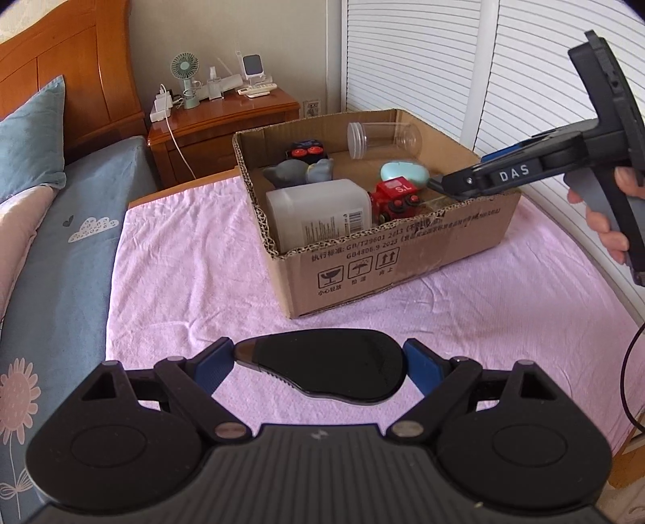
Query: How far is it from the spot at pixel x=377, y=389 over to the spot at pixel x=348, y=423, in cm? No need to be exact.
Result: Around 9 cm, point to point.
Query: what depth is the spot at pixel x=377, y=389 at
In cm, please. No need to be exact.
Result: The depth is 12 cm.
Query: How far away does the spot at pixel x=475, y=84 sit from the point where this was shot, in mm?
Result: I'd estimate 523 mm.
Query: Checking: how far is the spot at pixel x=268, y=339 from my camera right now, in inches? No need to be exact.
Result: Roughly 6 in from the viewpoint.
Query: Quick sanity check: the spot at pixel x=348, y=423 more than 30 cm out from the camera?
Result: No
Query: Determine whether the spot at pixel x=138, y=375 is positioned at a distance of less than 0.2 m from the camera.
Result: Yes
